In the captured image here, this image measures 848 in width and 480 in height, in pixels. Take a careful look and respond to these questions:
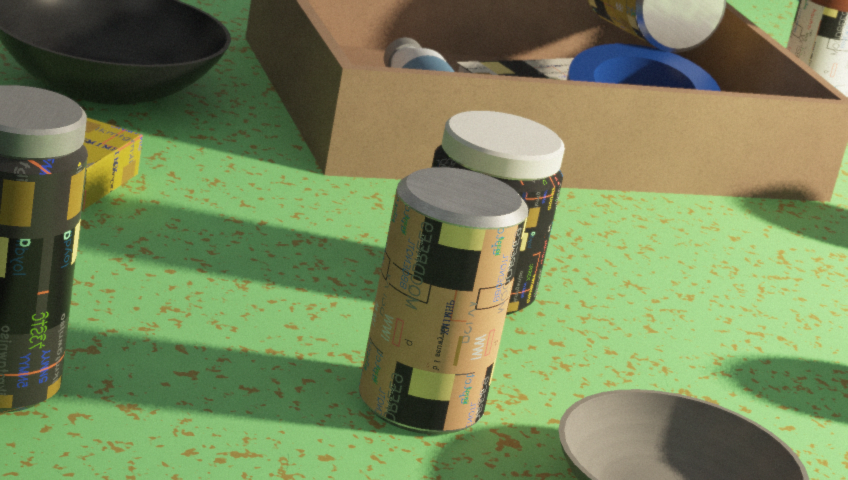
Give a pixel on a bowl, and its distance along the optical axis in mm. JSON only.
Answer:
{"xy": [113, 42], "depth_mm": 1357}

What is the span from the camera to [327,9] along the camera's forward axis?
57.28 inches

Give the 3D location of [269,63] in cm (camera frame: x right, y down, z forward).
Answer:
(-11.3, -12.9, 138.1)

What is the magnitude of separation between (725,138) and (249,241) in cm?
37.3

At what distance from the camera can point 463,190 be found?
3.043 feet

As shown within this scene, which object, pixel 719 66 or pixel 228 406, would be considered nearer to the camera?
pixel 228 406

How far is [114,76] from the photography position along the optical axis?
1229mm

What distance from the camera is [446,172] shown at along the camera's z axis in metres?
0.945

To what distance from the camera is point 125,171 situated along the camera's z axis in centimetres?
115.9

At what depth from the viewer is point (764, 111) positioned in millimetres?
1309

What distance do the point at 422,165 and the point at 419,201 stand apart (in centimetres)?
34.5

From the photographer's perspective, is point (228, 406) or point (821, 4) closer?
point (228, 406)

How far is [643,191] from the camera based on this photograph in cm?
130.9

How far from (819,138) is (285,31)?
0.386 meters

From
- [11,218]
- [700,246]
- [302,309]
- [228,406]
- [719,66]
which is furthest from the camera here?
[719,66]

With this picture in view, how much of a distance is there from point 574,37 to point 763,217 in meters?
0.289

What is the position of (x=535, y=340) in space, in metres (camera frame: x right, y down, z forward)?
(0.063, 0.057, 1.069)

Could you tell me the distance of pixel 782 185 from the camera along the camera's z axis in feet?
4.398
